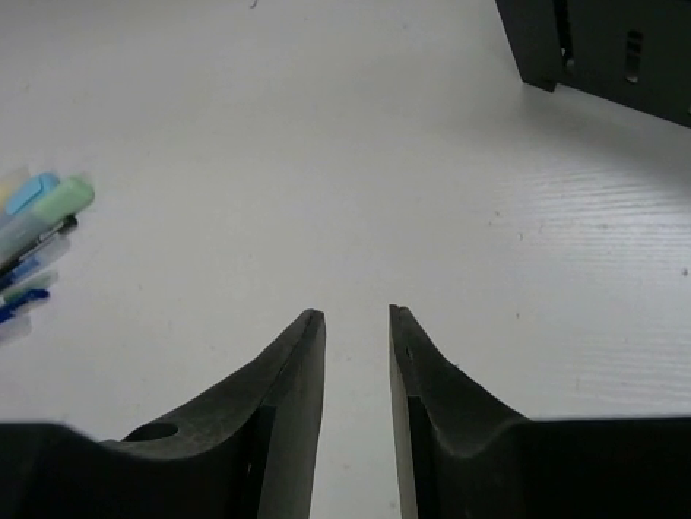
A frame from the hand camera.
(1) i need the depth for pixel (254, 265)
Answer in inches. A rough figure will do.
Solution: roughly 15 inches
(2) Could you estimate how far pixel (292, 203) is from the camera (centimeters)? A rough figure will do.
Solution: roughly 39 centimeters
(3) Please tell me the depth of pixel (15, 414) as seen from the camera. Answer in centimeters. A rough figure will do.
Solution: roughly 47 centimeters
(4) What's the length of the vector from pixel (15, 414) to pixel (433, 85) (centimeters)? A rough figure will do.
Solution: roughly 41 centimeters
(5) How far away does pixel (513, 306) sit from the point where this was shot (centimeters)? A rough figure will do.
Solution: roughly 32 centimeters
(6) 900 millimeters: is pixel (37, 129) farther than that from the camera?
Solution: no
